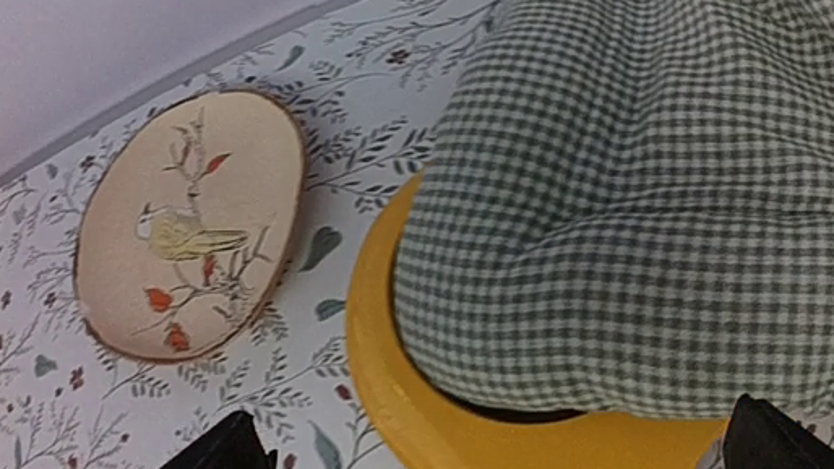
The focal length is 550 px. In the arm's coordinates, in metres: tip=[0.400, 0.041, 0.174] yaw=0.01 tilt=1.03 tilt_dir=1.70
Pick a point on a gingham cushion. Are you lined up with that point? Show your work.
Gingham cushion: pixel (717, 174)
Spot straight below the gripper: (559, 462)
Error right in the picture ≈ 0.070 m
Error up in the picture ≈ 0.093 m
Picture right, in the arm's axes = (cos(yaw), sin(yaw)) = (cos(0.01), sin(0.01)) = (1.000, 0.010)
Picture up, in the arm's axes = (-sin(yaw), cos(yaw)) = (-0.010, 1.000)
Move = error right × picture right + error up × picture up = 0.070 × (1.000, 0.010) + 0.093 × (-0.010, 1.000) = (0.069, 0.094) m
Target = tip + move = (0.400, 0.041) + (0.069, 0.094) = (0.469, 0.135) m
Length of the move = √(0.069² + 0.094²) = 0.117 m
Lined up (within 0.02 m)? 0.117 ≥ 0.02, so no
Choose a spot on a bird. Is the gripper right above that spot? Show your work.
Bird: pixel (176, 234)
Spot straight below the gripper: (559, 462)
Error right in the picture ≈ -0.243 m
Error up in the picture ≈ 0.131 m
Picture right, in the arm's axes = (cos(yaw), sin(yaw)) = (cos(0.01), sin(0.01)) = (1.000, 0.010)
Picture up, in the arm's axes = (-sin(yaw), cos(yaw)) = (-0.010, 1.000)
Move = error right × picture right + error up × picture up = -0.243 × (1.000, 0.010) + 0.131 × (-0.010, 1.000) = (-0.244, 0.129) m
Target = tip + move = (0.400, 0.041) + (-0.244, 0.129) = (0.156, 0.170) m
Length of the move = √((-0.244)² + 0.129²) = 0.276 m
Lined up (within 0.02 m)? 0.276 ≥ 0.02, so no
